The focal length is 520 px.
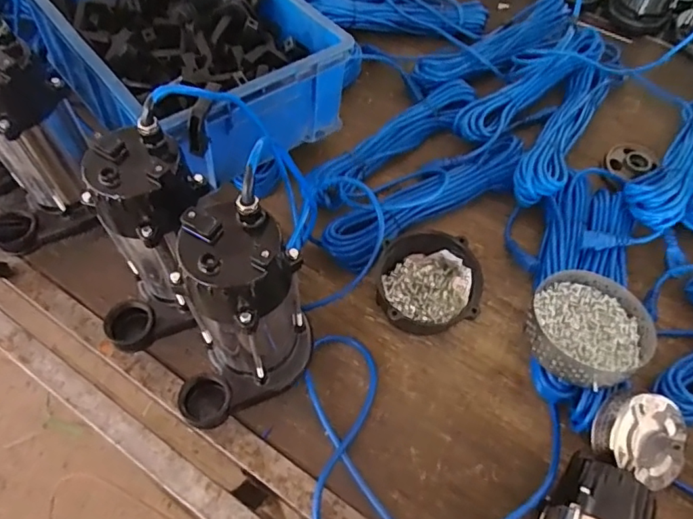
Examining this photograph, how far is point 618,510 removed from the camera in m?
0.505

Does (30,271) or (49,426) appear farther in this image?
(49,426)

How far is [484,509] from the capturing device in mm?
569

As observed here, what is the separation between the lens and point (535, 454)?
23.58 inches

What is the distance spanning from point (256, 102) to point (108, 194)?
23.6cm

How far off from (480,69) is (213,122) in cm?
51.5

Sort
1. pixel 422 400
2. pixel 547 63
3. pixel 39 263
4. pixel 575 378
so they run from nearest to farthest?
pixel 575 378 → pixel 422 400 → pixel 39 263 → pixel 547 63

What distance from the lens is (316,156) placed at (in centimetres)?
83.2

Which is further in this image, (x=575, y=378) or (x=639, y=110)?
(x=639, y=110)

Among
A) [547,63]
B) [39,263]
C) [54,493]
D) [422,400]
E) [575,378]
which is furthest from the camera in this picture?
[54,493]

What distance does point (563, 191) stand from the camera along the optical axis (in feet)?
2.450

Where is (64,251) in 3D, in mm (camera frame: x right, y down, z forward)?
(-384, -10, 711)

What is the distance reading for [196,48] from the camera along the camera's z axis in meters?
0.723

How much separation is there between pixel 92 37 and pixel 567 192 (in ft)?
2.297

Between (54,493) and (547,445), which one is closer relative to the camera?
(547,445)

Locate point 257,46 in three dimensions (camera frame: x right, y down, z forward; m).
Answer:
(-0.126, -0.303, 0.742)

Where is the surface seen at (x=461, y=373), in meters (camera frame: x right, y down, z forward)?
(0.143, 0.143, 0.656)

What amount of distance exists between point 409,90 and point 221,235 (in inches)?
22.33

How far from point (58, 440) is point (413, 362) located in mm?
1146

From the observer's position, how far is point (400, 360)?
65.8 centimetres

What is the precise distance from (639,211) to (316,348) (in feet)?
1.541

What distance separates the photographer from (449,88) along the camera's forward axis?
2.850 feet

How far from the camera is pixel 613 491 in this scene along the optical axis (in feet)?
1.674
